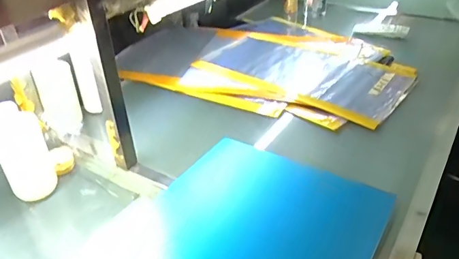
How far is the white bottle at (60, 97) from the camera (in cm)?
91.3
